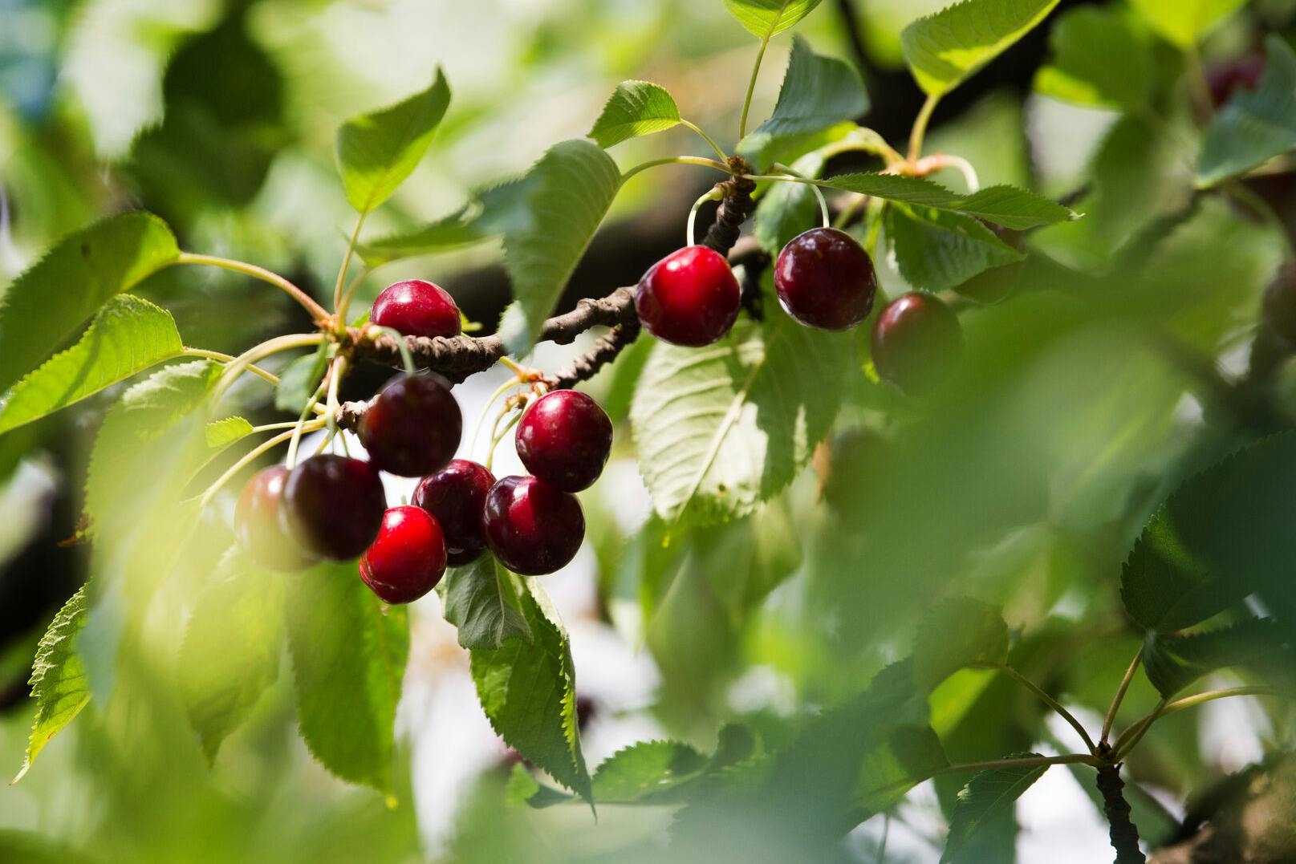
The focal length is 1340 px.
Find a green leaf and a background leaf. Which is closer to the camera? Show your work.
Green leaf: at (969, 205), depth ≈ 26.4 cm
Background leaf: at (347, 671), depth ≈ 31.2 cm
Depths: 26.4 < 31.2
Answer: green leaf
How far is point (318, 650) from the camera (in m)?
0.31
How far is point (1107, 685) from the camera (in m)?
0.42
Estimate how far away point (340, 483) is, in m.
0.25
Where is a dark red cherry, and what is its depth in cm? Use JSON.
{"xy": [412, 425], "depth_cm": 25.3}
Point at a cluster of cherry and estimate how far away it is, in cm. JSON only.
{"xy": [443, 490], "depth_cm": 29.4}
